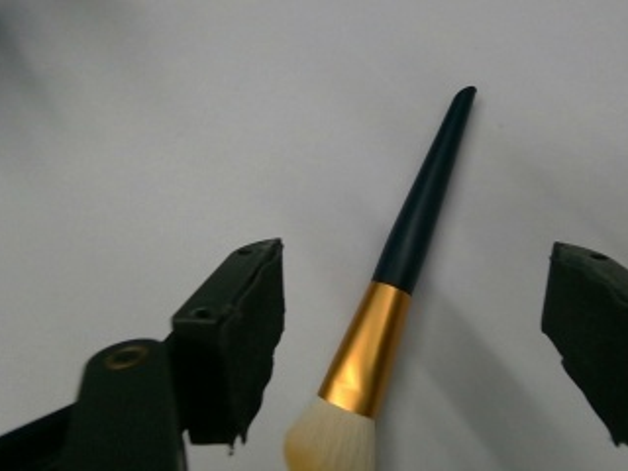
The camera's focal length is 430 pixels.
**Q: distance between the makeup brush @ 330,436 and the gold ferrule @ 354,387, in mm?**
18

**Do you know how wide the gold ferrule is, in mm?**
19

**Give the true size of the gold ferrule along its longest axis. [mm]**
46

